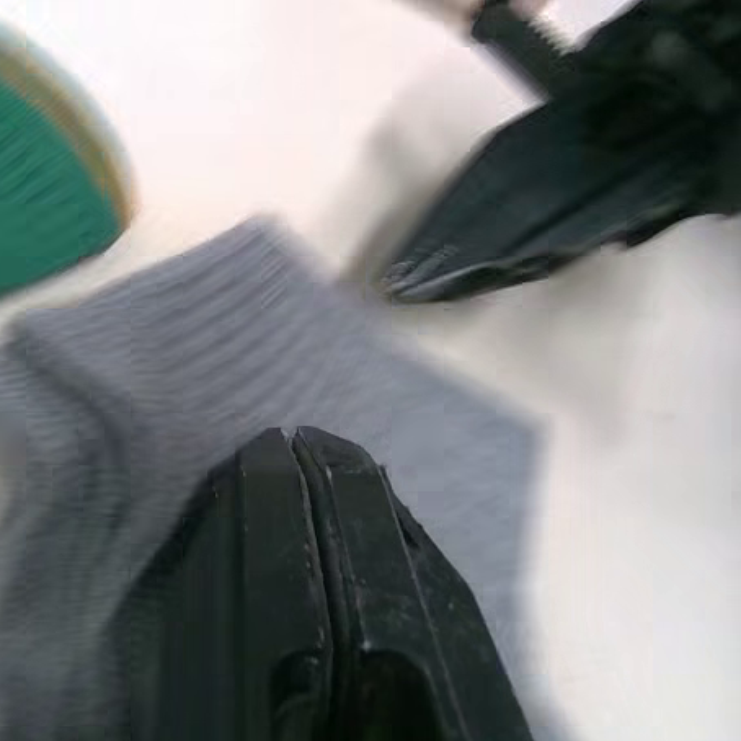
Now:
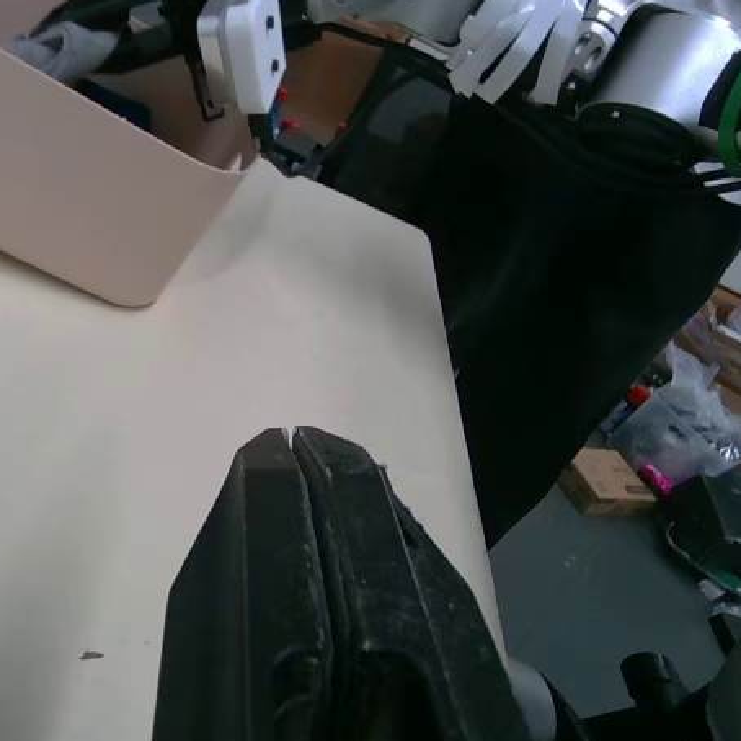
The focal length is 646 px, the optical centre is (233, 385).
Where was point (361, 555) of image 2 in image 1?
on the gripper
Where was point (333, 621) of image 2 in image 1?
on the gripper
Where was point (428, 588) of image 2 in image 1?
on the gripper
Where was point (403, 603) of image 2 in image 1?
on the gripper
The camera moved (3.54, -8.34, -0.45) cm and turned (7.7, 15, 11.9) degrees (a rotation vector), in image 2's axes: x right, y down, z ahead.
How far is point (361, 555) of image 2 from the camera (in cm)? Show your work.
In image 1: it moves with the camera, so can't triangulate
Estimated depth ≈ 6.5 cm
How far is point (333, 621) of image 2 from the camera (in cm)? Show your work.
In image 1: it moves with the camera, so can't triangulate
Estimated depth ≈ 6.1 cm
